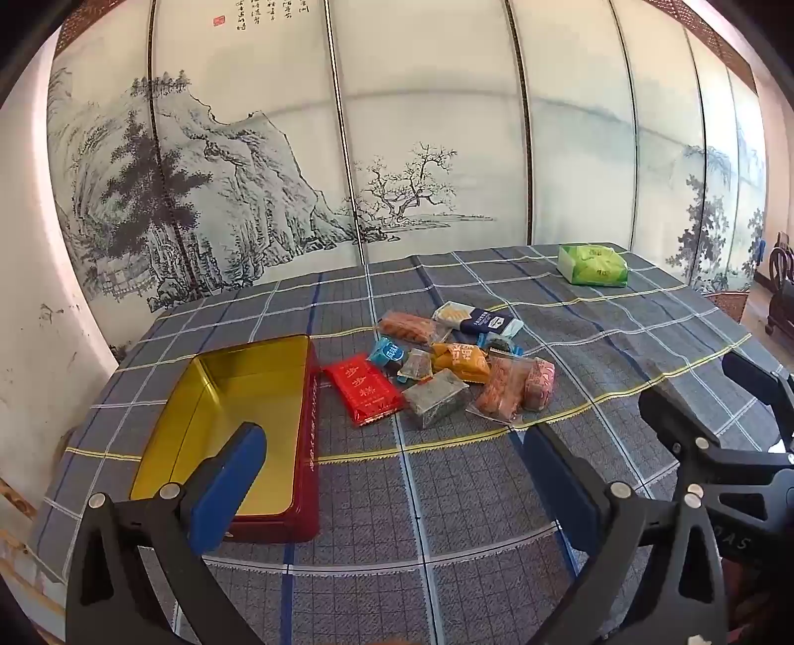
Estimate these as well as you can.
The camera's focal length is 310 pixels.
Horizontal move in the image needed to bring the grey packet at <434, 399> to the green tissue pack: right.
The side of the image the red packet at <367, 393> must move toward to reach the green tissue pack is the right.
the red packet at <367, 393> is the destination; in depth from the camera, the green tissue pack goes closer
depth from camera, the grey packet at <434, 399> vs the green tissue pack: closer
